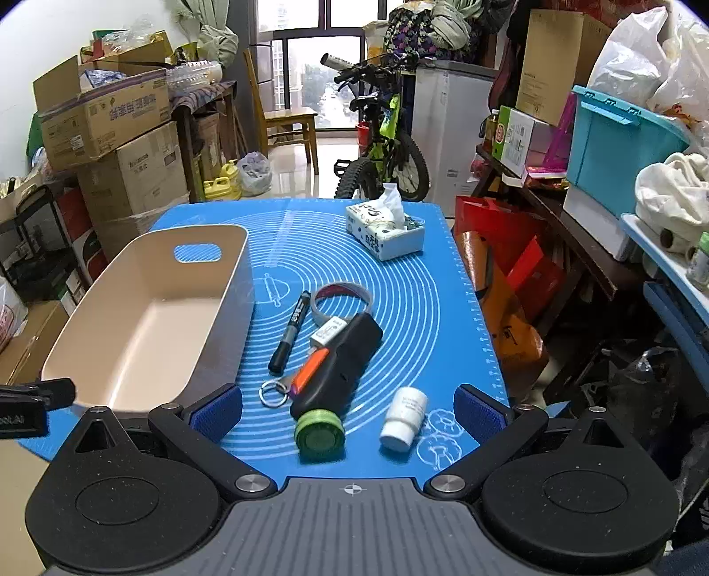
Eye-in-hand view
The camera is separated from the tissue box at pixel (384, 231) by 54.9 cm.
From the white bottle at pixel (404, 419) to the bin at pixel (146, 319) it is 41.2 cm.
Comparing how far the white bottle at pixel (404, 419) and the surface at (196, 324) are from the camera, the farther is the surface at (196, 324).
